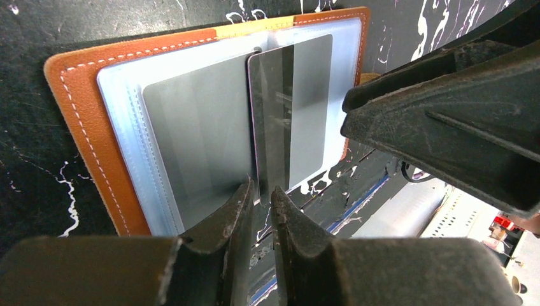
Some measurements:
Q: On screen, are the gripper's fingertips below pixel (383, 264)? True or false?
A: False.
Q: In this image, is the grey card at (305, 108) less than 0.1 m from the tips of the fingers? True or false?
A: true
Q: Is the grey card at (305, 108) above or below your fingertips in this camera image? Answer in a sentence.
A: In the camera image, the grey card at (305, 108) is above the fingertips.
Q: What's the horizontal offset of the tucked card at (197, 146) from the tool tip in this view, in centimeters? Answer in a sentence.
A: In the left-right direction, the tucked card at (197, 146) is displaced from the claw by 2.6 cm left.
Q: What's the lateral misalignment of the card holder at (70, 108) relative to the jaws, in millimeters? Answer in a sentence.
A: The left/right displacement of the card holder at (70, 108) relative to the tool tip is 56 mm left.
